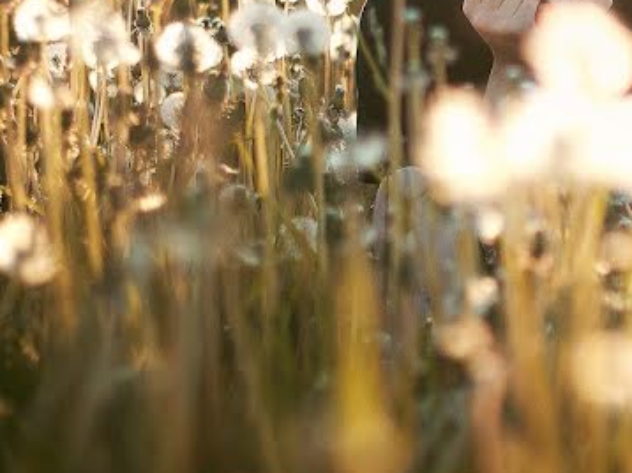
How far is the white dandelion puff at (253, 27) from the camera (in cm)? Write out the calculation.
Endpoints: (258, 1), (258, 59)
True span: about 8.9 cm
Span in the image = 59 - 1 = 58 px
Focal length: about 1510 px
Distance from the camera = focal length * true span / span in the image = 1510 * 8.9 / 58 = 231.7 cm
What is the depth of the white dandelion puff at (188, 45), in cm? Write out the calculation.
Endpoints: (153, 50), (222, 50)
True span: about 10.2 cm
Span in the image = 222 - 153 = 69 px
Distance from the camera = focal length * true span / span in the image = 1510 * 10.2 / 69 = 223.2 cm
